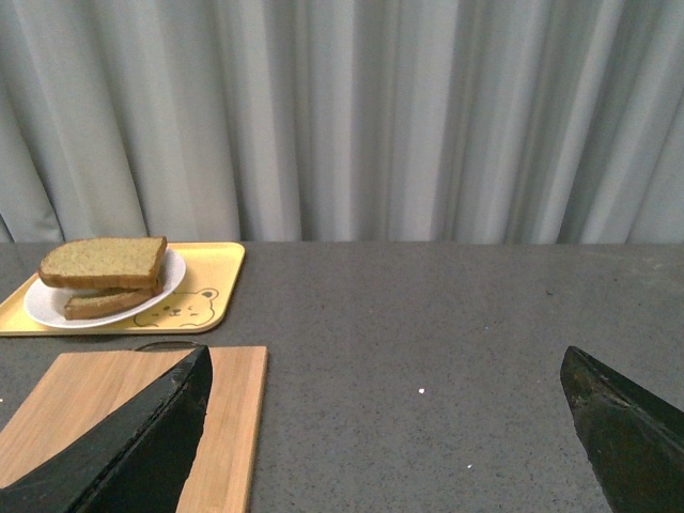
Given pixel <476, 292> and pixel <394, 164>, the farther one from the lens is pixel <394, 164>.
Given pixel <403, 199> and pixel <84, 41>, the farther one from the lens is pixel <403, 199>.
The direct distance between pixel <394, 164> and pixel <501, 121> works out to 0.18 metres.
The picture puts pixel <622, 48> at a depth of 0.63 metres.
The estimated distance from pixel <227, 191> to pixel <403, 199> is 0.30 metres.
